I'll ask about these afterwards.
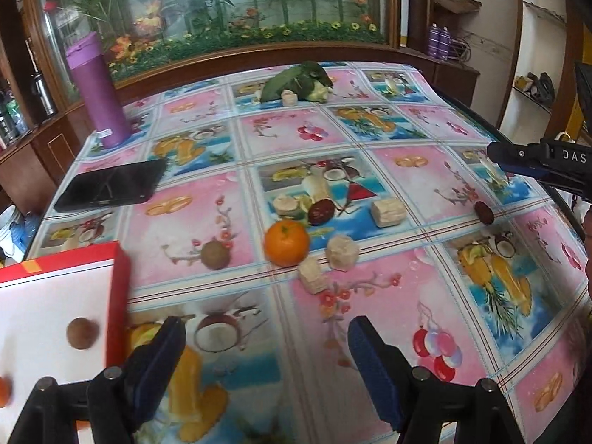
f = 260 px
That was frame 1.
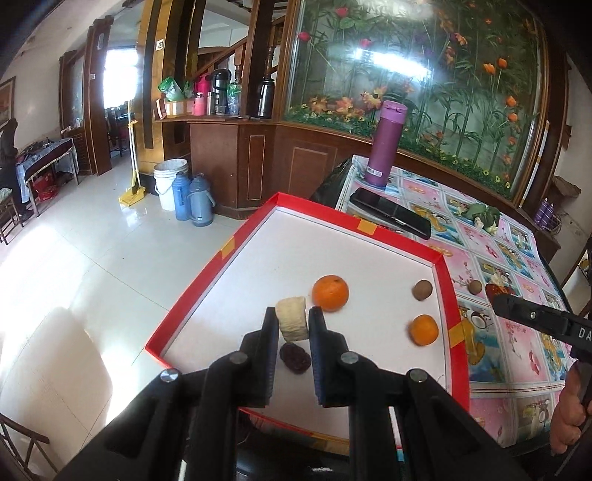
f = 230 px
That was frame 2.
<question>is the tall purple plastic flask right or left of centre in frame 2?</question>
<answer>Right.</answer>
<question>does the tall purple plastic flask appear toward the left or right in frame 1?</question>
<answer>Left.</answer>
